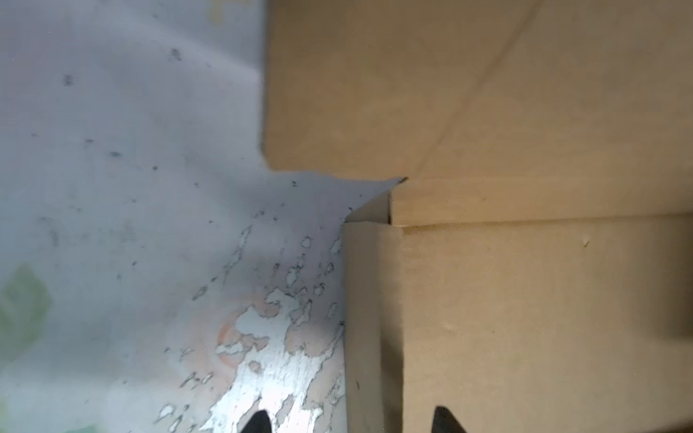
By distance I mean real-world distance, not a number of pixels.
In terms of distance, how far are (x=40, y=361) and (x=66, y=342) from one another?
0.033ft

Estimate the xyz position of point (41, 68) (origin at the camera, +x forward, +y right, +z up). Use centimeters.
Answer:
(11.9, -11.1, 5.0)

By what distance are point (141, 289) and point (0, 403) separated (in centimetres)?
5.9

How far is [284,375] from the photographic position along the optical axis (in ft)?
0.451

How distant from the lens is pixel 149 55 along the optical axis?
0.425 ft

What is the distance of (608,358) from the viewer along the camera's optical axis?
186 millimetres

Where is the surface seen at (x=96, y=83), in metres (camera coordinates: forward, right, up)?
(0.124, -0.095, 0.047)

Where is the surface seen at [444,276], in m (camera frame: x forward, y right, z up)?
(0.155, 0.049, -0.029)

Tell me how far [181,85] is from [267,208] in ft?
0.187

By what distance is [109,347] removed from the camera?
0.395 feet

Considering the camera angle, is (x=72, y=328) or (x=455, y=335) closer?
(x=72, y=328)

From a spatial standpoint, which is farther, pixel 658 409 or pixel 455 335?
pixel 658 409

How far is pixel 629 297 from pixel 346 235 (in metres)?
0.188

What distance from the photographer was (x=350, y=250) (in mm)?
137

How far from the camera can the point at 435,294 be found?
15.4cm

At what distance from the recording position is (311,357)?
0.463ft

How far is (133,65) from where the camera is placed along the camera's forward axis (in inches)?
5.03

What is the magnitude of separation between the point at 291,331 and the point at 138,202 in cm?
7.9

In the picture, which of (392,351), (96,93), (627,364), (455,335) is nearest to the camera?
(392,351)

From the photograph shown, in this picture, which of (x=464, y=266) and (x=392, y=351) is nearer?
(x=392, y=351)

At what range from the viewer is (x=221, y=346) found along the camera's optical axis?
5.16 inches

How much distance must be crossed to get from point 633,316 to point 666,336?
3.6cm

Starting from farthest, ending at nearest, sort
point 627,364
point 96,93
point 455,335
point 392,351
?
1. point 627,364
2. point 455,335
3. point 96,93
4. point 392,351
